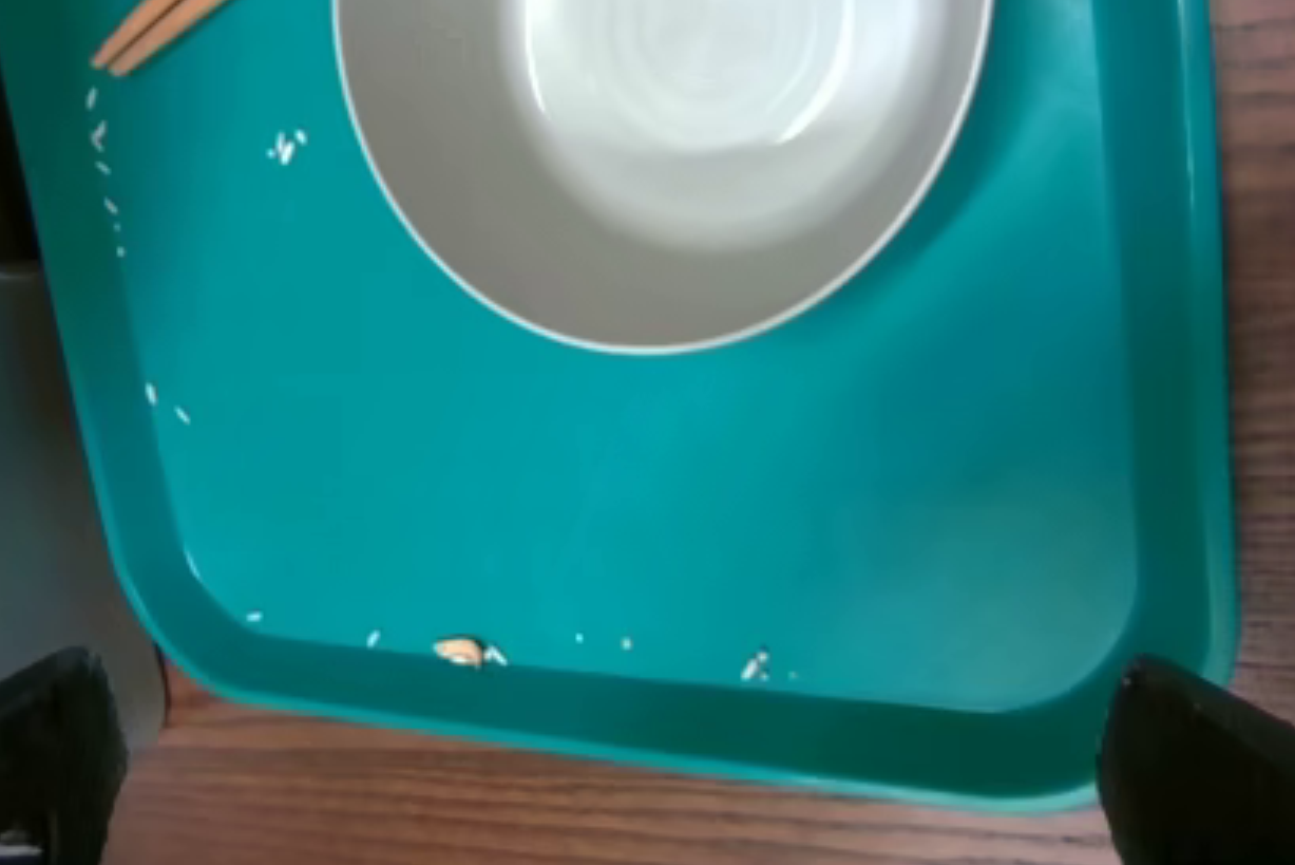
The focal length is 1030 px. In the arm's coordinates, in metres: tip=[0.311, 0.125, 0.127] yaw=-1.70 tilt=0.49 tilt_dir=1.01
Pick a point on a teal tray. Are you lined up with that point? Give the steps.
Teal tray: pixel (900, 495)
Spot straight below the gripper: (888, 370)
Gap right in the picture ~ 0.004 m
Gap up in the picture ~ -0.027 m
Picture right, in the arm's axes = (cos(yaw), sin(yaw)) = (cos(-1.70), sin(-1.70)) = (-0.129, -0.992)
Picture up, in the arm's axes = (-sin(yaw), cos(yaw)) = (0.992, -0.129)
Move = gap right * picture right + gap up * picture up = 0.004 * (-0.129, -0.992) + (-0.027) * (0.992, -0.129) = (-0.027, 0.000) m
Goal = tip + move = (0.311, 0.125) + (-0.027, 0.000) = (0.284, 0.125) m
Distance to move = sqrt((-0.027)**2 + 0.000**2) = 0.027 m
Lined up (within 0.02 m)? 0.027 >= 0.02, so no
